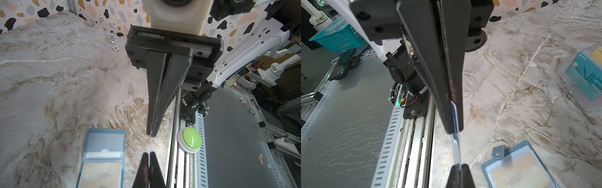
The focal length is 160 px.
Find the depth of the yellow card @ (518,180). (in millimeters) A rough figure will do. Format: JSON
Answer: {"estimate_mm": 281}
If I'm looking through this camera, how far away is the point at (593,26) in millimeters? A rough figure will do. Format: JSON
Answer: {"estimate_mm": 418}
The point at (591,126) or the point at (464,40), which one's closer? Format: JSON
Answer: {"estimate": "point at (464,40)"}
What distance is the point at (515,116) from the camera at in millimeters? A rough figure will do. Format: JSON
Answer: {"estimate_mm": 353}
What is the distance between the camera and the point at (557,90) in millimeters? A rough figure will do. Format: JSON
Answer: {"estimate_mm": 352}
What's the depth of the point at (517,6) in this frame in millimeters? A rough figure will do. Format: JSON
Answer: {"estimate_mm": 610}
